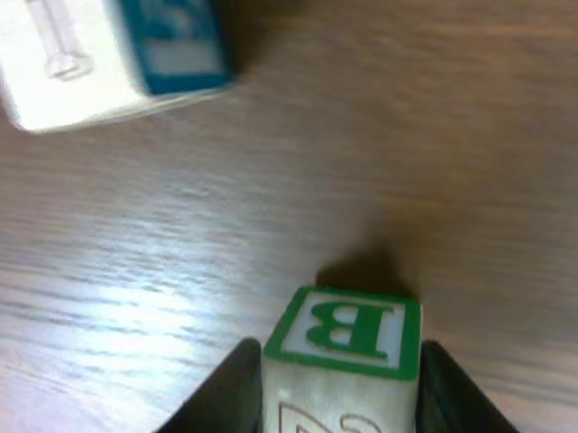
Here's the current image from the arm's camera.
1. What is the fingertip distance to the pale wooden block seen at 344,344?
Roughly 11 mm.
